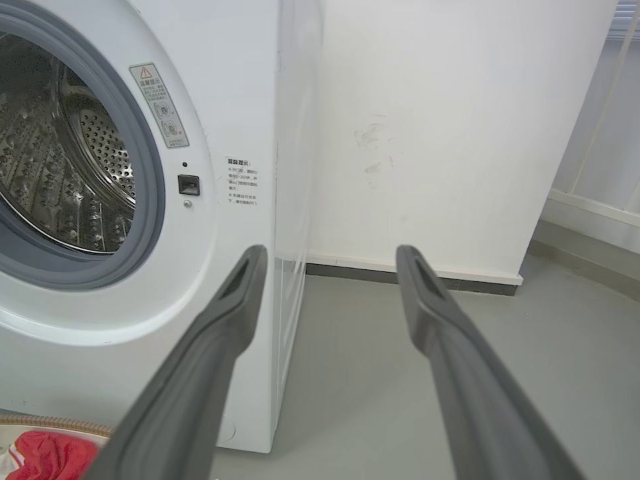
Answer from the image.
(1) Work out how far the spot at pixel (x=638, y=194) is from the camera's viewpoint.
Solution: Estimated at 117.7 centimeters.
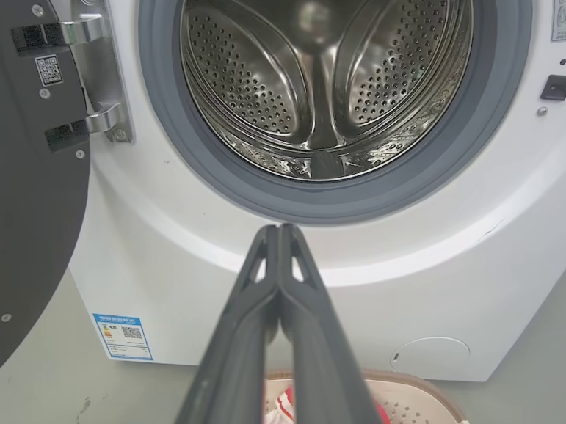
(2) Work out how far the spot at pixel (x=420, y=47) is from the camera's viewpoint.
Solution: Estimated at 67.5 centimeters.
